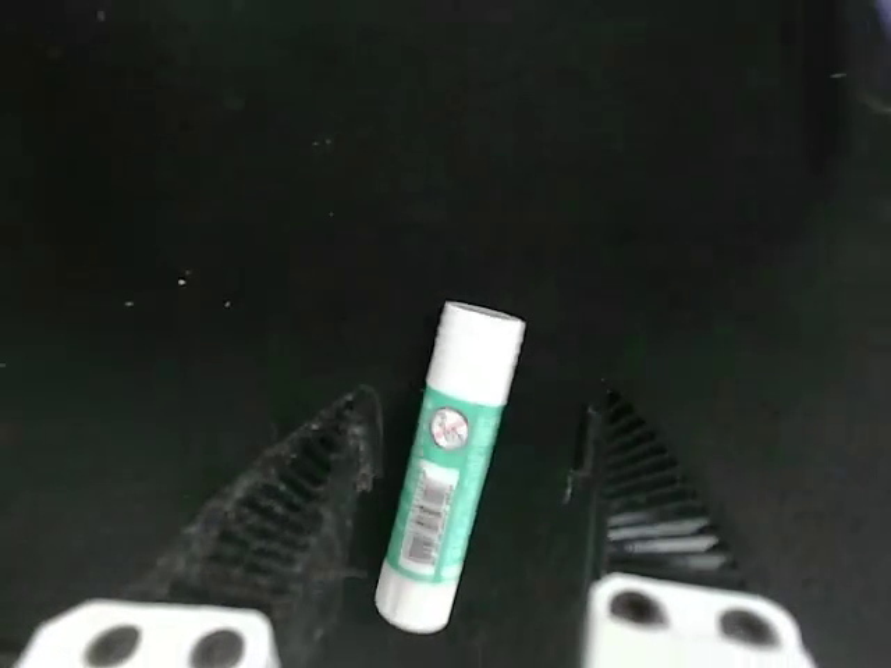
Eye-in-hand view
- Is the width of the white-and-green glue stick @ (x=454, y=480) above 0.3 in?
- Yes
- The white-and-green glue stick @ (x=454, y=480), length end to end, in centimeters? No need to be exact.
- 9 cm
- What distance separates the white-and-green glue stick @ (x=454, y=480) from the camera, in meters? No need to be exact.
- 0.16 m
